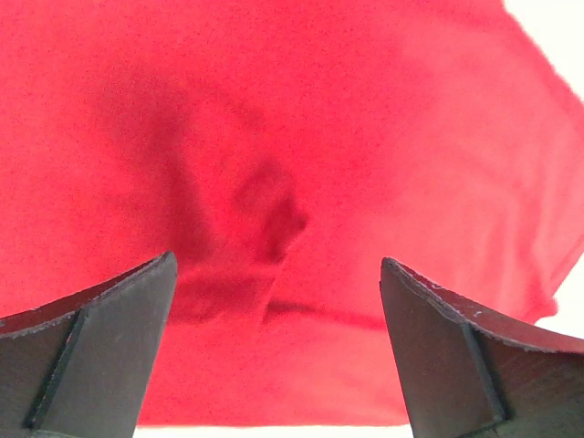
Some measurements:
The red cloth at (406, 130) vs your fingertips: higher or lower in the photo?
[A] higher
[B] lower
[A] higher
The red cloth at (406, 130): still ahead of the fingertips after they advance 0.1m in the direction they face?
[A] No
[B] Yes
[B] Yes
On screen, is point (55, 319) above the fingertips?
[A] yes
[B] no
[B] no
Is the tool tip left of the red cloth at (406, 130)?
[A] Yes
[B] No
[A] Yes
